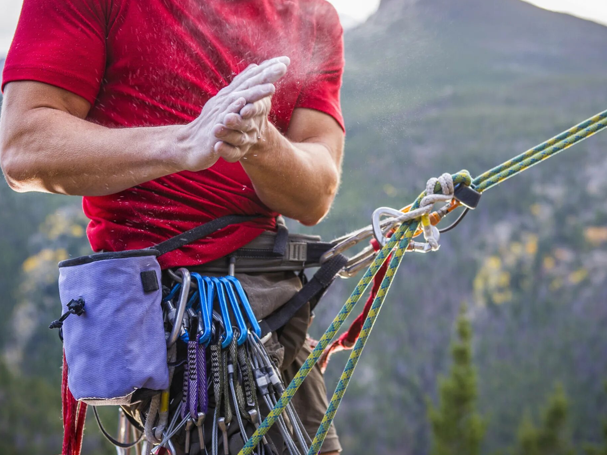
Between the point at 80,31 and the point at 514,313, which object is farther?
the point at 514,313

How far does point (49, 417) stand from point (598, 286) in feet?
95.8

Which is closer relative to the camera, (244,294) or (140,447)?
(244,294)

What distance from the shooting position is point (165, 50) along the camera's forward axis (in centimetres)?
187

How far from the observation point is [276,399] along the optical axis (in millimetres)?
1875

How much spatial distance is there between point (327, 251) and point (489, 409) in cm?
3401

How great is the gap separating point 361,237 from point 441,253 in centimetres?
3924

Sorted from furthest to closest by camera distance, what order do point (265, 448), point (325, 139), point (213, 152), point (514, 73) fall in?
point (514, 73) → point (325, 139) → point (265, 448) → point (213, 152)

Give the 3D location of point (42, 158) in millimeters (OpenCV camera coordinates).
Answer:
(-614, -163, 1666)

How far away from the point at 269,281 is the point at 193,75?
25.3 inches

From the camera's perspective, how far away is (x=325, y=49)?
2275 millimetres

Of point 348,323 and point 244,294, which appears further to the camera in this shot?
point 348,323

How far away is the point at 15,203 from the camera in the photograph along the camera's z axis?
46.4m

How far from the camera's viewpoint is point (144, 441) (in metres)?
1.95

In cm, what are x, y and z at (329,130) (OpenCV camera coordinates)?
(9, -32, 225)

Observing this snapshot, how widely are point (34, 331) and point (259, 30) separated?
137 feet

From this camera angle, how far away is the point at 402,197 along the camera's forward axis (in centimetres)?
3285

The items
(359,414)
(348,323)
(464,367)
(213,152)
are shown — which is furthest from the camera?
(359,414)

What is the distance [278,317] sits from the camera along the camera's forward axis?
2045mm

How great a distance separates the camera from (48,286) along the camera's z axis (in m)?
42.1

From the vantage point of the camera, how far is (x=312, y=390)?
2190 mm

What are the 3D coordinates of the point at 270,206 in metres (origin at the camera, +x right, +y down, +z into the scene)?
(-0.09, -0.06, 2.02)

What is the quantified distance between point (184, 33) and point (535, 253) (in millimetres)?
39169
